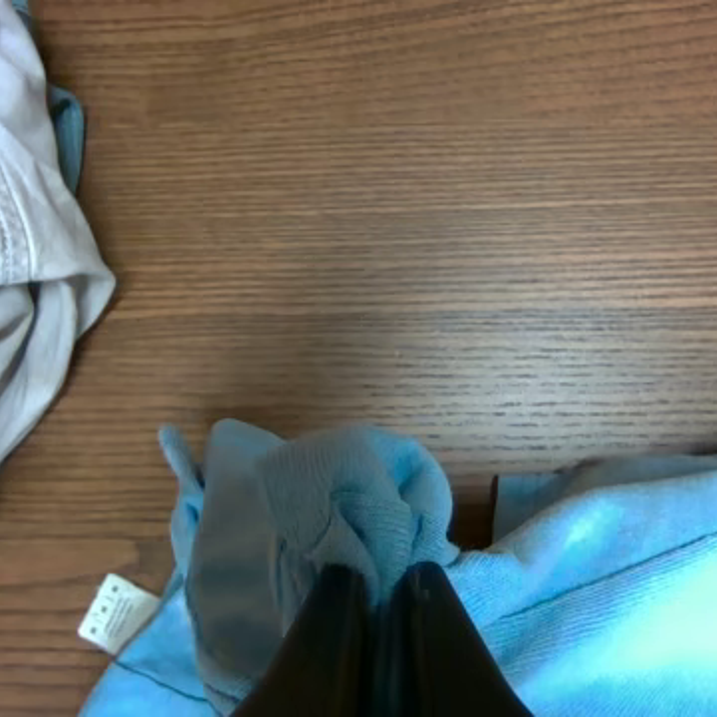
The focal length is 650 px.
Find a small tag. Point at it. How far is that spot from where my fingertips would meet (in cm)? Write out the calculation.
Where the fingertips would meet: pixel (391, 588), depth ≈ 9.5 cm
Small tag: pixel (122, 608), depth ≈ 24.9 cm
Ahead = object depth − fingertip depth = 24.9 − 9.5 = 15.4 cm
Right of the fingertips ≈ -10.6 cm
Down from the fingertips ≈ 6.3 cm
Total distance = √(ahead² + right² + down²) = √(15.4² + (-10.6)² + 6.3²) = 19.7 cm
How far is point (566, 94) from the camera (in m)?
0.27
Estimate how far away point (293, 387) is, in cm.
25.9
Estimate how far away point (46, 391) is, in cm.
24.1
